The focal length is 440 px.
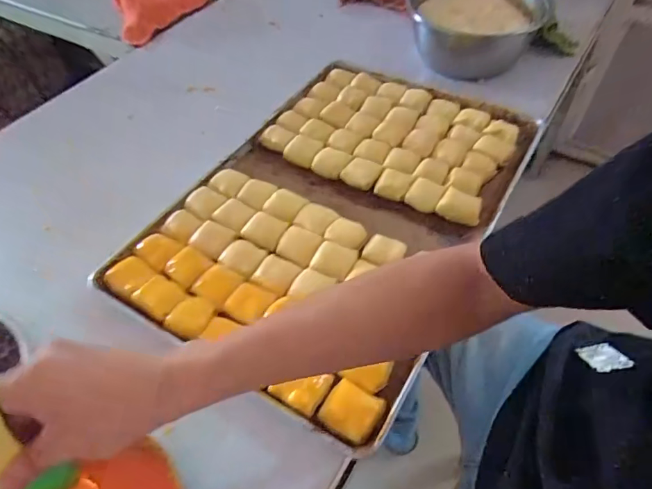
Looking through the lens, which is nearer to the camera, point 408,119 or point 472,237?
point 472,237

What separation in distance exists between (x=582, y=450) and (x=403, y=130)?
490mm

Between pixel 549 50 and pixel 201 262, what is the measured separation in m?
0.77

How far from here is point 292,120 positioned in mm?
724

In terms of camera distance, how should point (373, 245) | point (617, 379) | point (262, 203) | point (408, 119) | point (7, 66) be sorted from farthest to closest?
1. point (7, 66)
2. point (408, 119)
3. point (262, 203)
4. point (373, 245)
5. point (617, 379)

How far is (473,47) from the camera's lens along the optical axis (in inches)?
31.03

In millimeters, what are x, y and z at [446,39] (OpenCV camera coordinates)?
(204, -345, 755)

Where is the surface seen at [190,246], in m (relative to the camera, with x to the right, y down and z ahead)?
(-0.172, 0.003, 0.560)

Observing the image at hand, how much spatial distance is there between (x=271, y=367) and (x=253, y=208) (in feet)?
1.13

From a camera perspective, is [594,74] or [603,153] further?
[603,153]

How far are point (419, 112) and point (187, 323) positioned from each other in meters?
0.49

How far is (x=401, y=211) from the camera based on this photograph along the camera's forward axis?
61.7 cm

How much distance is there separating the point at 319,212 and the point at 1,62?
1462 millimetres

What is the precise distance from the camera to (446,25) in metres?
0.86

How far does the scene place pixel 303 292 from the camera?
516 mm

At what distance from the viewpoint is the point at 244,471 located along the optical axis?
0.42 metres

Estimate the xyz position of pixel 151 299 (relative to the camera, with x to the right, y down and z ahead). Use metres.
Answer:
(-0.207, 0.065, 0.519)

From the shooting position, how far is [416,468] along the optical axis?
967 millimetres

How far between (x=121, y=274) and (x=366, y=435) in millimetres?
343

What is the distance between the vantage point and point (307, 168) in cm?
67.4

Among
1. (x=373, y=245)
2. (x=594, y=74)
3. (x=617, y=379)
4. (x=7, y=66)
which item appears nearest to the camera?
(x=617, y=379)

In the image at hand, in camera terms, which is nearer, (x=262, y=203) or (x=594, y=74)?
(x=262, y=203)

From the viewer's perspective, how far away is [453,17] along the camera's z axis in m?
0.87
